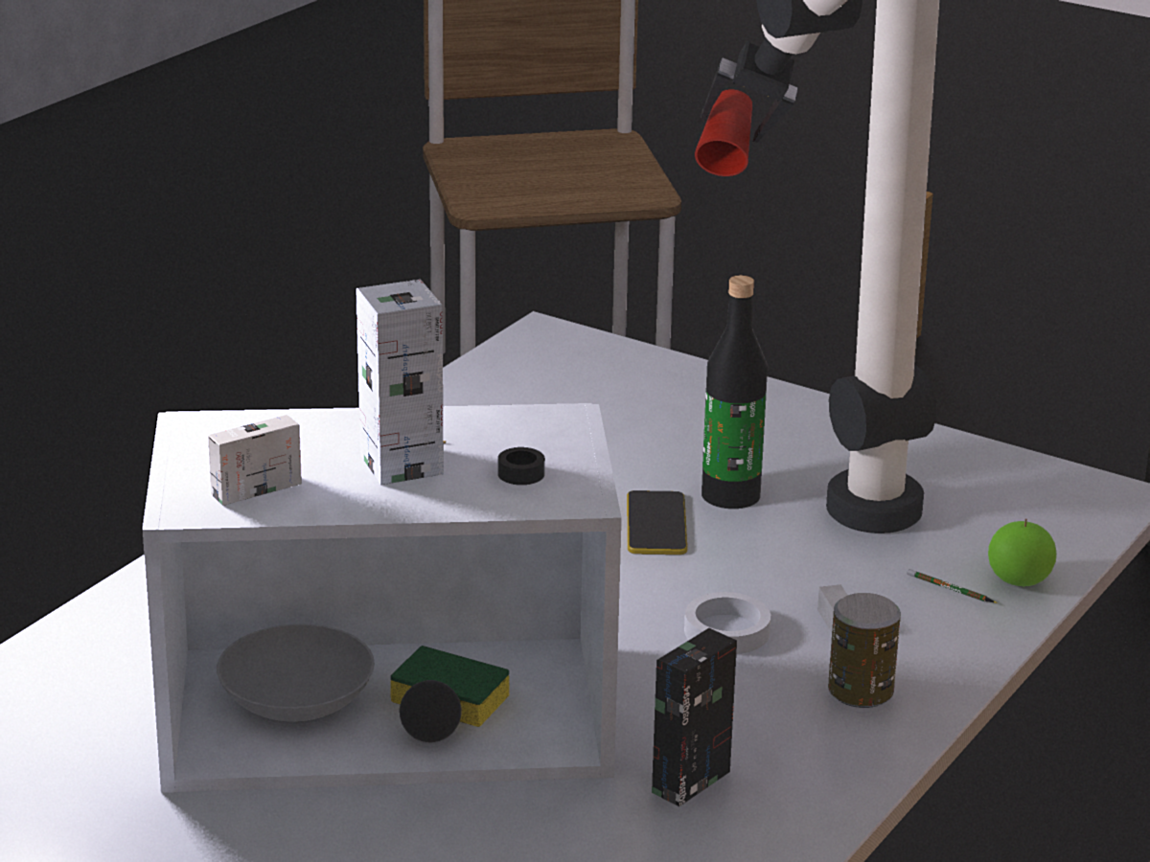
Query: Please report the distance between the lens and the cup seen at x=726, y=135.
Result: The camera sees the cup seen at x=726, y=135 at a depth of 3.38 meters.
Query: Check whether the bottle seen at x=735, y=408 lies at a greater depth than the ball seen at x=430, y=711. (Y/N)
Result: Y
Query: Is the bowl seen at x=295, y=670 farther from the camera than the spot at x=936, y=96, or is it the other way around?
Result: Measured from the camera, the farther of the bowl seen at x=295, y=670 and the spot at x=936, y=96 is the spot at x=936, y=96.
Query: which one is more distant the spot at x=1053, y=835 or the spot at x=553, y=559
Result: Of the spot at x=1053, y=835 and the spot at x=553, y=559, the more distant from the viewpoint is the spot at x=1053, y=835.
Query: Could you estimate how far the spot at x=1000, y=584 is from the camera?
Result: The distance from the camera to the spot at x=1000, y=584 comes out to 3.10 meters.
